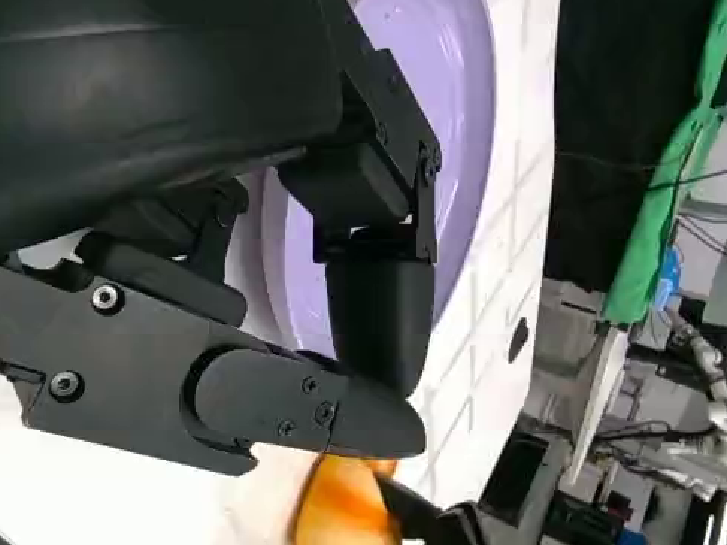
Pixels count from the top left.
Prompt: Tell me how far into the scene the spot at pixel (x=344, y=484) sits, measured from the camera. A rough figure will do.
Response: About 32 centimeters.

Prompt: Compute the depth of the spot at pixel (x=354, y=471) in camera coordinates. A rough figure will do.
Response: About 33 centimeters.

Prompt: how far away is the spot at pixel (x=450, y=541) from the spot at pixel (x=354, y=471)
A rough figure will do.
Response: About 7 centimeters.

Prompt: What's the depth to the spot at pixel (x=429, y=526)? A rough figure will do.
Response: About 33 centimeters.

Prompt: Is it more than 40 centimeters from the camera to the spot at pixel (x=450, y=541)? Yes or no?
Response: No.

